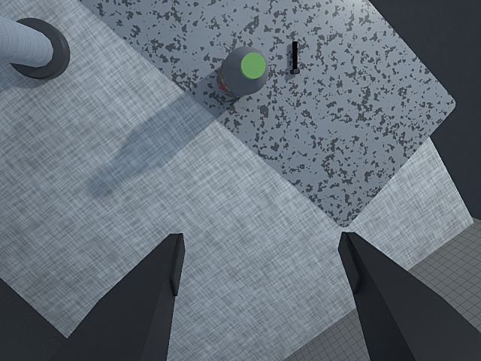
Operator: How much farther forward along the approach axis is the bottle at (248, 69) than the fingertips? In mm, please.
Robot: 291 mm
